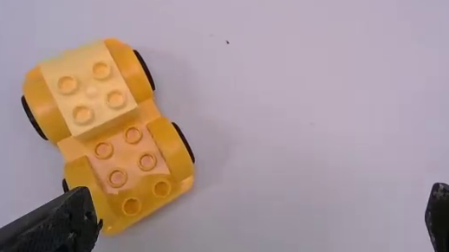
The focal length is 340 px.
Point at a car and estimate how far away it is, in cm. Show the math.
Pixel: (87, 100)
Edges: (65, 52), (151, 212)
Size in pixels = √((151 - 65)² + (212 - 52)²) = 182 px
Real size ≈ 9.0 cm
Depth = focal length · real size / size in pixels = 340 · 9.0 / 182 = 16.8 cm
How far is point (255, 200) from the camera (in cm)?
20.5
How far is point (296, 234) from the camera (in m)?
0.206
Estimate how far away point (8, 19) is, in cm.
19.7
